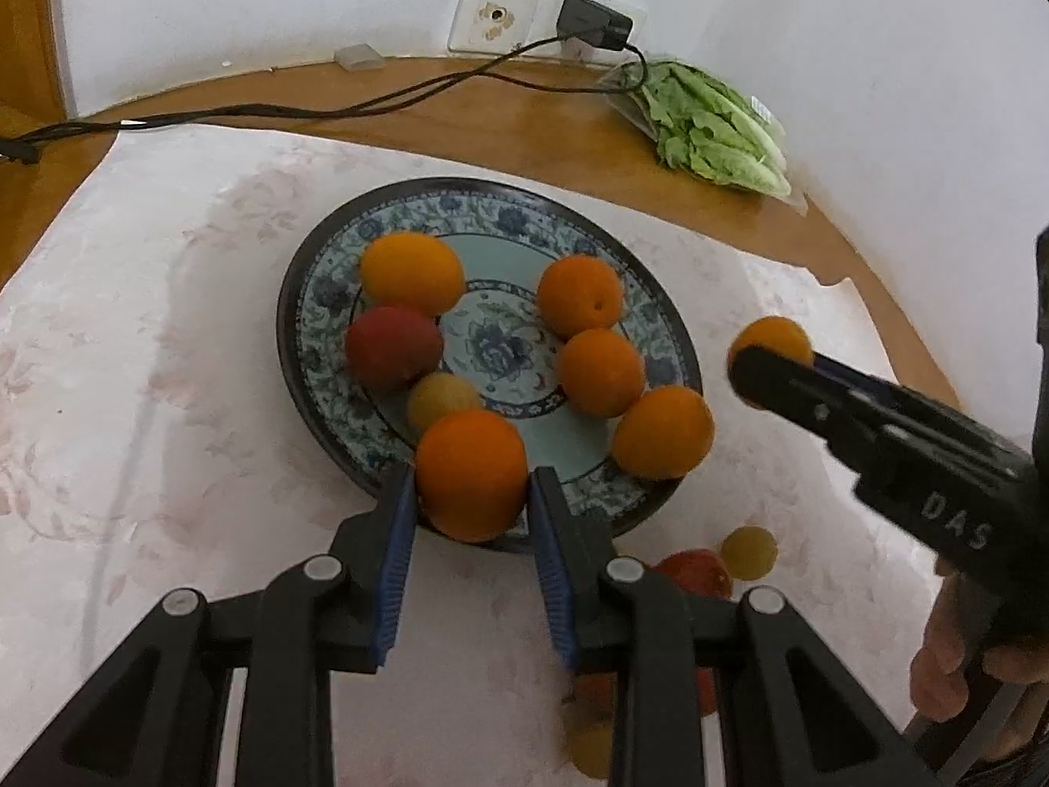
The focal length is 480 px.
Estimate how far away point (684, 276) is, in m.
0.27
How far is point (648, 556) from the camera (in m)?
0.16
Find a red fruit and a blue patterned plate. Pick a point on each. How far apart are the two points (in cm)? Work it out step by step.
Red fruit: at (394, 346), depth ≈ 14.9 cm
Blue patterned plate: at (506, 234), depth ≈ 22.9 cm
Difference in the image plane ≈ 7.1 cm
Depth difference = 22.9 - 14.9 = 8.0 cm
Straight-line distance = √(difference in the image plane² + depth difference²) = √(7.1² + 8.0²) = 10.7 cm
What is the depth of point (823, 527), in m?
0.19
